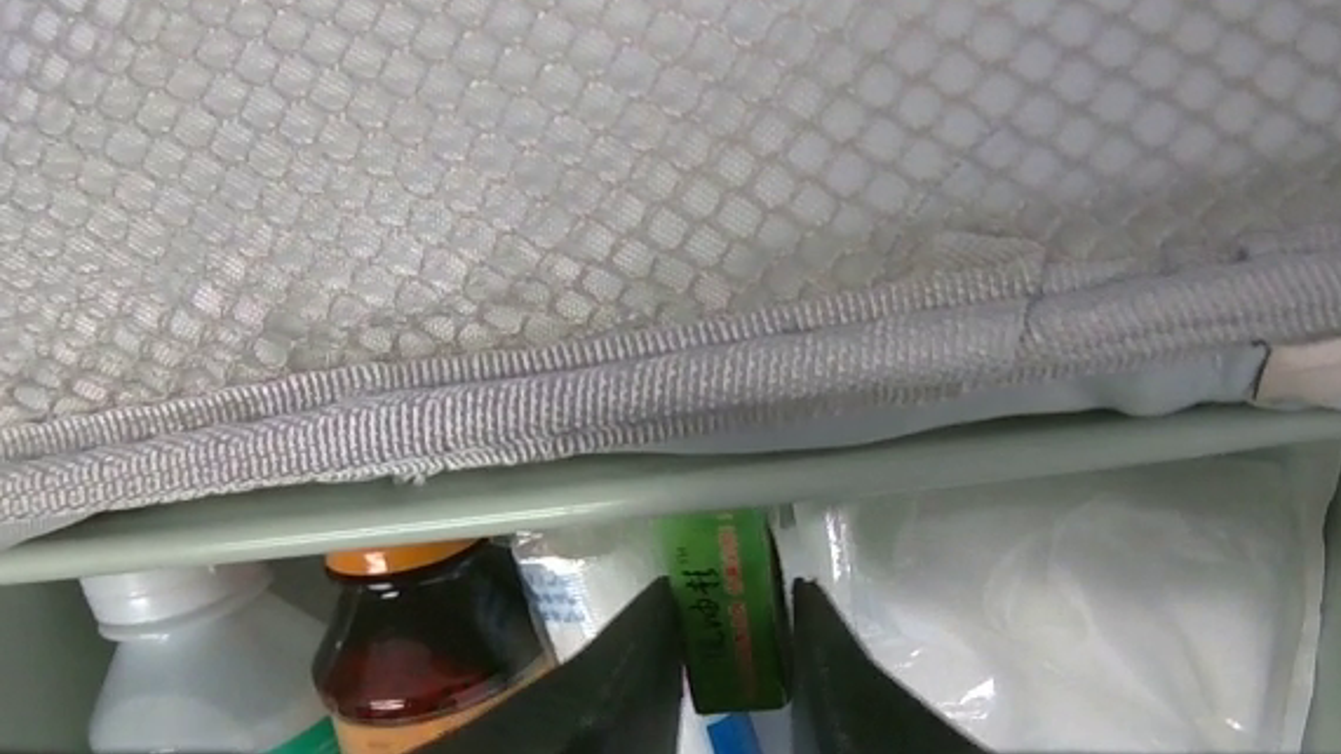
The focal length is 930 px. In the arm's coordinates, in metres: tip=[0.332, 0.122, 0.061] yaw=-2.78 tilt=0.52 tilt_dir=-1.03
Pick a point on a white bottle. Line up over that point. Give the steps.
White bottle: pixel (212, 672)
Going straight down, the gripper lands at: (736, 600)
Offset right in the image ≈ -0.096 m
Offset up in the image ≈ -0.020 m
Image right, in the arm's axes = (cos(yaw), sin(yaw)) = (cos(-2.78), sin(-2.78)) = (-0.935, -0.354)
Image up, in the arm's axes = (-sin(yaw), cos(yaw)) = (0.354, -0.935)
Move = offset right × image right + offset up × image up = -0.096 × (-0.935, -0.354) + (-0.020) × (0.354, -0.935) = (0.083, 0.053) m
New position = tip + move = (0.332, 0.122) + (0.083, 0.053) = (0.415, 0.175) m
Distance to move = √(0.083² + 0.053²) = 0.098 m
Already lined up (within 0.02 m)? 0.098 ≥ 0.02, so no
